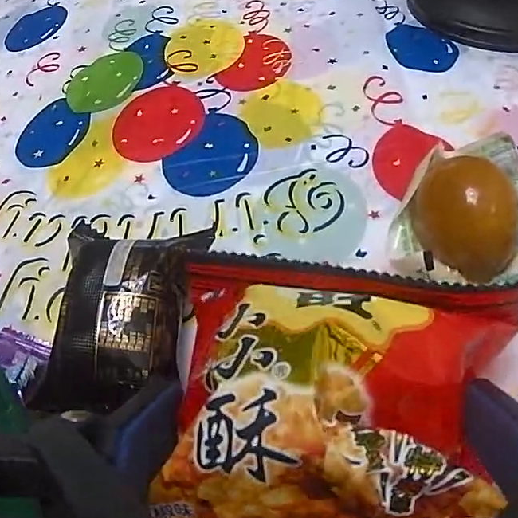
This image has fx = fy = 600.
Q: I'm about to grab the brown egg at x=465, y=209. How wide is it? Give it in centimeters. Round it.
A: 4 centimeters
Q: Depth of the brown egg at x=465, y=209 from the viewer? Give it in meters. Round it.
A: 0.19 meters
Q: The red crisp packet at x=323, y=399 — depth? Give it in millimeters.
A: 115 millimeters
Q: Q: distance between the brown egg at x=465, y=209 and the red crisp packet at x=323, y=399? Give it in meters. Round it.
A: 0.10 meters
